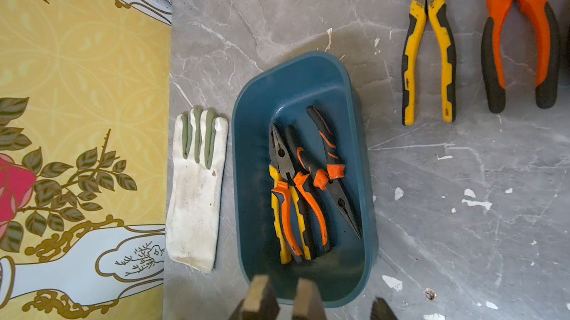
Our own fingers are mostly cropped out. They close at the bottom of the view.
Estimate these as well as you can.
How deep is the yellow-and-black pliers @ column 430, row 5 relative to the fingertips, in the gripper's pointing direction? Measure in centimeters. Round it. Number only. 24
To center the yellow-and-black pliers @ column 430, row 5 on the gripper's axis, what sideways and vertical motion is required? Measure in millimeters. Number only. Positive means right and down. (122, -106)
